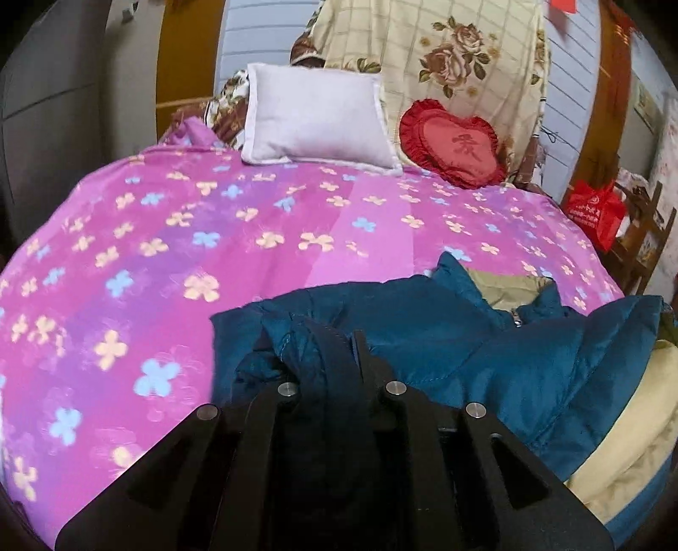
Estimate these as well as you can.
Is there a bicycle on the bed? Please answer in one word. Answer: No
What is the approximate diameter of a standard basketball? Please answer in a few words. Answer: About 24 centimetres
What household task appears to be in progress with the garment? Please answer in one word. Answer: Folding
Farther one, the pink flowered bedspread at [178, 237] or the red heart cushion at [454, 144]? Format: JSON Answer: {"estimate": "red heart cushion"}
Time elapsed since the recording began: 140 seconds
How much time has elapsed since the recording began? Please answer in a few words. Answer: 140 seconds
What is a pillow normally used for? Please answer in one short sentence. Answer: It is normally used to support the head during rest or sleep.
